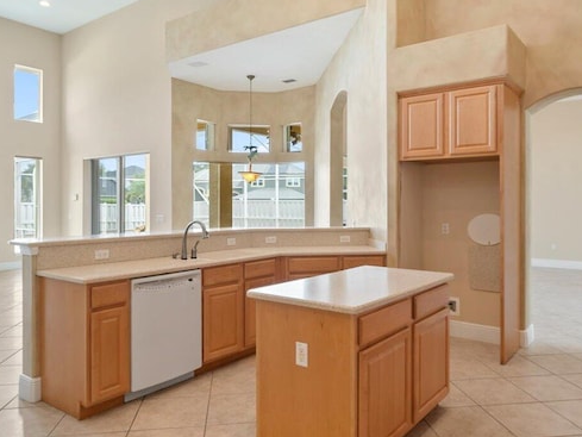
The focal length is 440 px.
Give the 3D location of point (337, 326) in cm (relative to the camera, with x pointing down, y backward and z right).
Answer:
(50, -206, 22)

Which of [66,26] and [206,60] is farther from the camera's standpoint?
[66,26]

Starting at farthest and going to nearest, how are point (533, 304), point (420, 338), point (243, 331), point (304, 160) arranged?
point (304, 160) → point (533, 304) → point (243, 331) → point (420, 338)

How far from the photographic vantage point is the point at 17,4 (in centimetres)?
868

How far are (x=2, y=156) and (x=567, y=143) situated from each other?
1151 centimetres

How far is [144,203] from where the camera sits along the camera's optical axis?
8587 mm

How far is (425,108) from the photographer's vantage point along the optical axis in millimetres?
4076

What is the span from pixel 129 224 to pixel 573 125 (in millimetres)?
9195

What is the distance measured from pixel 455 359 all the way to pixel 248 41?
453 centimetres

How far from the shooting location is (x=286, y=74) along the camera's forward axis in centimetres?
734

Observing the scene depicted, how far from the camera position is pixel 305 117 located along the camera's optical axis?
832 cm

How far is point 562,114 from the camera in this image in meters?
8.88

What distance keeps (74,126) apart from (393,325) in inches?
374

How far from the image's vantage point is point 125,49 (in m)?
8.54

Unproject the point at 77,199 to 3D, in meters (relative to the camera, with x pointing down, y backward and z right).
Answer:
(-0.41, -9.82, -4.58)

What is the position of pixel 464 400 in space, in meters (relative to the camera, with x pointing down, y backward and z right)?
(1.27, -3.05, 1.21)

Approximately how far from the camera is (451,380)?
340cm

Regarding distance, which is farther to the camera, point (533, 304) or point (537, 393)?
point (533, 304)

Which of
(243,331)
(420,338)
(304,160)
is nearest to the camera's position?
(420,338)

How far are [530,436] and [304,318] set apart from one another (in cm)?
161

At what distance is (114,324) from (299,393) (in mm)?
1412

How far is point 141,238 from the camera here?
3675mm
